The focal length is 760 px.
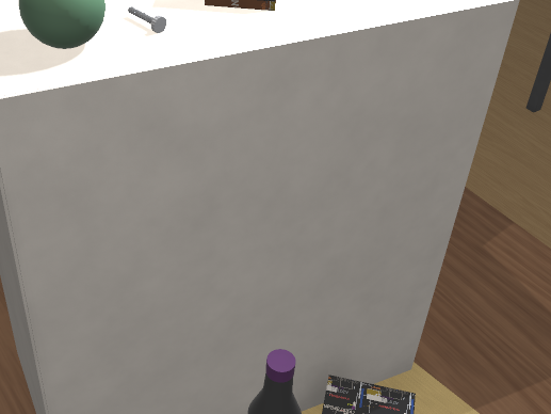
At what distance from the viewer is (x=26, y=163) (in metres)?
0.587

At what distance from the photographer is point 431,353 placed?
1111mm

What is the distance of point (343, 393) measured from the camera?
37.58 inches

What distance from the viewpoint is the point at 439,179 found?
848mm

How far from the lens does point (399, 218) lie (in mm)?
857

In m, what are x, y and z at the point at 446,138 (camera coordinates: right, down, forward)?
(0.178, -0.072, 0.810)

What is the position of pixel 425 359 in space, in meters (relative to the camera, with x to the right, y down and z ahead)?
(0.214, 0.217, 1.103)

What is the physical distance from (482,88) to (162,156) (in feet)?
1.134

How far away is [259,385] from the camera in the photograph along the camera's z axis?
932mm

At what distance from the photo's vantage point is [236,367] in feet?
2.906

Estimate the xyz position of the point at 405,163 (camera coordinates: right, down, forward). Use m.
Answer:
(0.135, -0.045, 0.804)

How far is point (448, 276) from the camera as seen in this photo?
4.060 ft

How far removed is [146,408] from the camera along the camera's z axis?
2.798 ft
